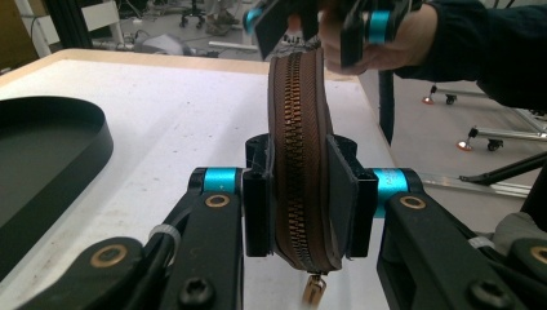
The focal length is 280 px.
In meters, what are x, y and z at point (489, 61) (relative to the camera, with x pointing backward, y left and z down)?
(-0.275, -0.216, -0.092)

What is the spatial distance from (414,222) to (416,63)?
0.27m

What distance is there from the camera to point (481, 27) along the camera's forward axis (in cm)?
26.0

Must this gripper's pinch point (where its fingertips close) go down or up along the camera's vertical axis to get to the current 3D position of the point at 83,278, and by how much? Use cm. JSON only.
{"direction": "down", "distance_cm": 1.6}

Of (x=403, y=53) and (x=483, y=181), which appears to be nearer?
(x=403, y=53)

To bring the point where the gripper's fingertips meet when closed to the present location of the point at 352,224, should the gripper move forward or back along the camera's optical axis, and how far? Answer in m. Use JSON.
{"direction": "back", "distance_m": 0.034}

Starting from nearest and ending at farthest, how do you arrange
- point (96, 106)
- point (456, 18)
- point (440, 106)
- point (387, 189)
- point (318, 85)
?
point (387, 189)
point (318, 85)
point (456, 18)
point (96, 106)
point (440, 106)

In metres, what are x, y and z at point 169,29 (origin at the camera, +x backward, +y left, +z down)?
(-2.955, 1.092, -1.325)

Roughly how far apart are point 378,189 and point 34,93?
0.47 metres

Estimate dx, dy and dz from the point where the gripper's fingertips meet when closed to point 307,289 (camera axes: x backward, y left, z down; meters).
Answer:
(-0.051, -0.010, 0.073)

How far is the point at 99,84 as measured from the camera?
15.89 inches

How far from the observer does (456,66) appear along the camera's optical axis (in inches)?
10.99

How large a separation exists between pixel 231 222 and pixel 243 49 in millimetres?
2710

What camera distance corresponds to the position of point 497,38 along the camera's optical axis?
264mm

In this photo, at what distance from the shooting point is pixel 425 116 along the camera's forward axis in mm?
1711

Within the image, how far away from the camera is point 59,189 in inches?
8.12

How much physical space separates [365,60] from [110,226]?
25.4 cm

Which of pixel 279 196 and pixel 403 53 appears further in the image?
pixel 403 53

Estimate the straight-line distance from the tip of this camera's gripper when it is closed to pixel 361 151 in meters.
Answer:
0.21

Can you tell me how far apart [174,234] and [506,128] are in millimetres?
2123

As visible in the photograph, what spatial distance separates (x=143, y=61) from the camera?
517mm

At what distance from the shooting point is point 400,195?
76 millimetres

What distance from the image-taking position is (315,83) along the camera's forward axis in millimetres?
112

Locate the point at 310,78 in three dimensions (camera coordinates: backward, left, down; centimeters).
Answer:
(-11.3, -1.5, -3.1)

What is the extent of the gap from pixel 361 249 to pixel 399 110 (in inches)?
74.23

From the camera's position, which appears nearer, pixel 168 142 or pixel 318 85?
pixel 318 85

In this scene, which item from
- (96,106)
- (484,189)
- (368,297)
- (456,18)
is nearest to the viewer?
(368,297)
